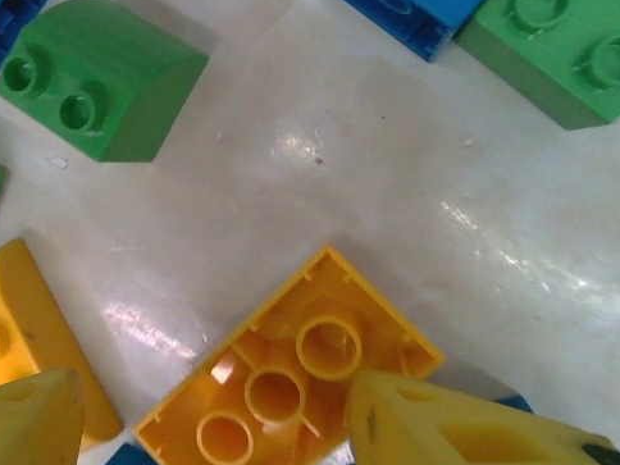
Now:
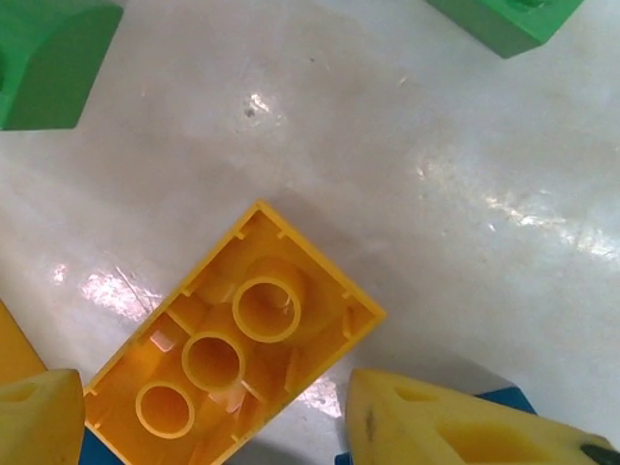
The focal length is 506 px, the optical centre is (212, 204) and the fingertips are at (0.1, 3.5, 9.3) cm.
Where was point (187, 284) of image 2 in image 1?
[254, 320]
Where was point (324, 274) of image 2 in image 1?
[387, 318]
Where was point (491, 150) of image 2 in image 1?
[550, 214]
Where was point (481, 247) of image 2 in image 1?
[535, 305]
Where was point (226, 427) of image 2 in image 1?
[280, 460]
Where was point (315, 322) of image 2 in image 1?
[374, 362]
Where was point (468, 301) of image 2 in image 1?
[520, 353]
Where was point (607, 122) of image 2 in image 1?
out of view
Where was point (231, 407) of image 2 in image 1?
[285, 441]
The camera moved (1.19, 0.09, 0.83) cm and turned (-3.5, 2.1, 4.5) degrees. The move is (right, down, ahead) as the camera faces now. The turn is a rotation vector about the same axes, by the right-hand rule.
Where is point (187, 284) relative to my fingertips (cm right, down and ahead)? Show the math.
In image 1: (254, 320)
Lens distortion: small
Without the rotation = (254, 320) rotated by (3.5, -2.1, -4.5) degrees = (243, 285)
Shift in x = 243 - 187 = 56 px
Pixels from centre = 243 - 212 = 31 px
Depth = (focal length * move right - pixels from centre * move ahead) / shift = (506 * 1.19 - 31 * 0.83) / 56 = (602.14 - 25.73) / 56 = 576.41 / 56 = 10.3 cm
Right of the camera = (x - centre x) * depth / focal length = (187 - 212) * 10.3 / 506 = -0.5 cm
Down from the camera = (y - centre y) * depth / focal length = (284 - 204) * 10.3 / 506 = 1.6 cm
Offset = (right, down, depth) - fingertips = (-0.5, 1.6, 10.3) - (0.1, 3.5, 9.3) = (-0.6, -1.9, 1.0) cm
Between the fingers? no
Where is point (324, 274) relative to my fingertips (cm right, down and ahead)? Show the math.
In image 1: (387, 318)
Lens distortion: small
Without the rotation = (387, 318) rotated by (3.5, -2.1, -4.5) degrees = (372, 272)
Shift in x = 372 - 324 = 48 px
Pixels from centre = 372 - 212 = 160 px
Depth = (focal length * move right - pixels from centre * move ahead) / shift = (506 * 1.19 - 160 * 0.83) / 48 = (602.14 - 132.8) / 48 = 469.34 / 48 = 9.8 cm
Right of the camera = (x - centre x) * depth / focal length = (324 - 212) * 9.8 / 506 = 2.2 cm
Down from the camera = (y - centre y) * depth / focal length = (274 - 204) * 9.8 / 506 = 1.4 cm
Offset = (right, down, depth) - fingertips = (2.2, 1.4, 9.8) - (0.1, 3.5, 9.3) = (2.1, -2.1, 0.5) cm
Between the fingers? maybe
